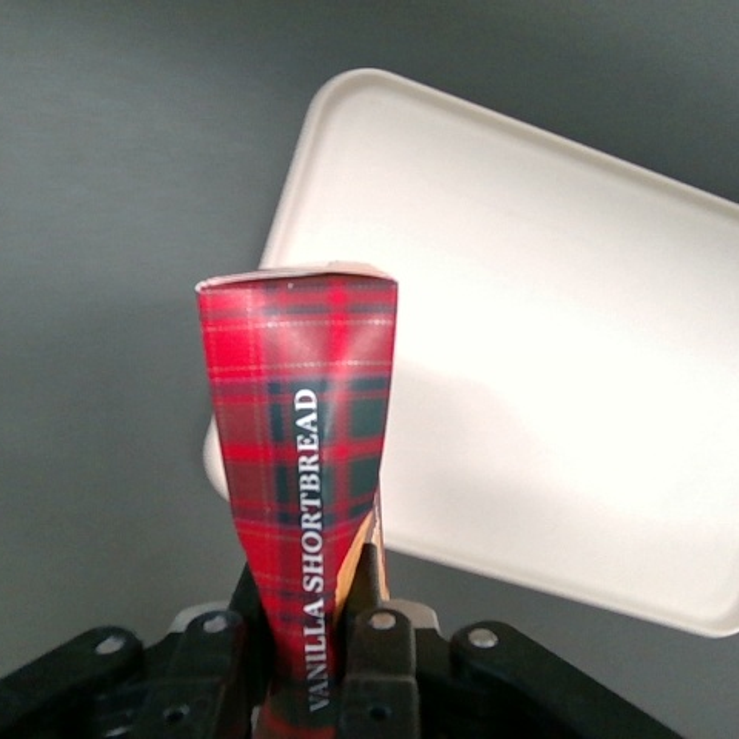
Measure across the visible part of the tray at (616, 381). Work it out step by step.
Physical size ~ 27.1 cm
Edges: (460, 566), (613, 158)
Size in the image = sqrt((613 - 460)**2 + (566 - 158)**2) = 436 px
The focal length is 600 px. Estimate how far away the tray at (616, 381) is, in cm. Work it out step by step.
Depth = focal length * physical size / size in the image = 600 * 27.1 / 436 = 37.3 cm
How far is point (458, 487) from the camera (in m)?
0.377
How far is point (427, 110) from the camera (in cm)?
35.3
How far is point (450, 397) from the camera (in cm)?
37.0
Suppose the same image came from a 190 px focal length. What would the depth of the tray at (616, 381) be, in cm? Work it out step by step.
Depth = focal length * physical size / size in the image = 190 * 27.1 / 436 = 11.8 cm
